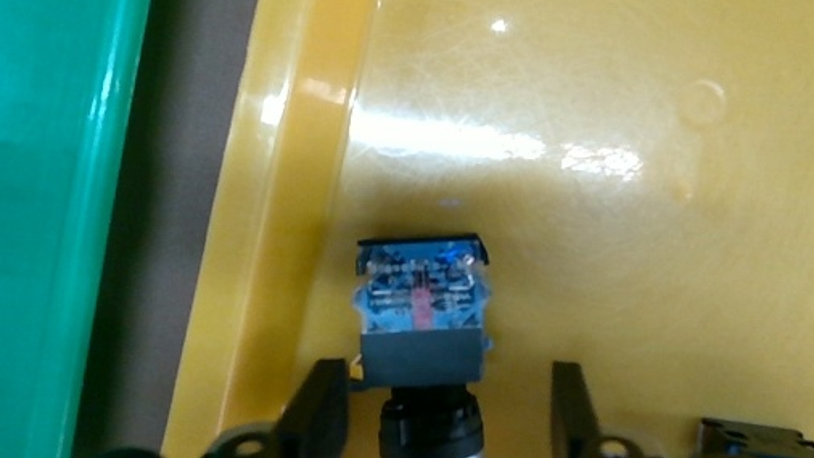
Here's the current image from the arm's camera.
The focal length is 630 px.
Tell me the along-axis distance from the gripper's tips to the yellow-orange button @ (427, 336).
5 millimetres

